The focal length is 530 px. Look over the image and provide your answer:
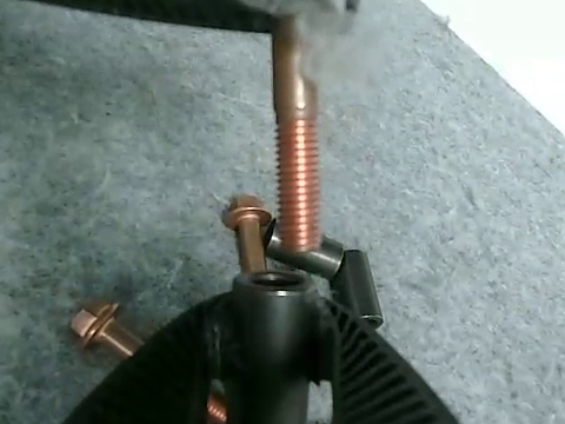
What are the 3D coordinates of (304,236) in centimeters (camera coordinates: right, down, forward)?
(0.5, 0.5, 11.4)

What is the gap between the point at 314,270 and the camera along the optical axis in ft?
0.740

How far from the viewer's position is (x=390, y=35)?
395 millimetres

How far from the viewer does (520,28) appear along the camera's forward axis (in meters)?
0.411

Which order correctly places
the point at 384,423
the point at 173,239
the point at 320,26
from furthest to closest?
the point at 173,239
the point at 320,26
the point at 384,423

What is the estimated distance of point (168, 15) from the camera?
0.376 feet

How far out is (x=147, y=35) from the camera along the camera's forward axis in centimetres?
28.3

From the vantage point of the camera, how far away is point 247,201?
22.9 centimetres

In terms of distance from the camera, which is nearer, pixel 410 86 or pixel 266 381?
pixel 266 381

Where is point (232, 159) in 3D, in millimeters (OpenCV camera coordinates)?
(-24, -25, 254)

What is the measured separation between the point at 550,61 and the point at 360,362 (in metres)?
0.385

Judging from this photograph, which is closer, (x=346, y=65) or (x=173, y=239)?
(x=173, y=239)

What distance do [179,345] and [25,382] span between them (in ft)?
0.291

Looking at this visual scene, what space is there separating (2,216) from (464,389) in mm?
197

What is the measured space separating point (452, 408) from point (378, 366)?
0.463 feet

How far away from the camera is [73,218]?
20.4cm

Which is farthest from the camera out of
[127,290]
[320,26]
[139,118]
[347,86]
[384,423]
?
[347,86]

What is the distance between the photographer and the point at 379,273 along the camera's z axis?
24.8 cm

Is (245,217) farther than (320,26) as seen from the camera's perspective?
Yes

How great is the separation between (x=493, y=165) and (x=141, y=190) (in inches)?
9.16

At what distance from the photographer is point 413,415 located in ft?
0.289

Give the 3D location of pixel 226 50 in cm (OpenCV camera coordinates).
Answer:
(-3.2, -9.2, 30.3)

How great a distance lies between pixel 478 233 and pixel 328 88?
122 millimetres
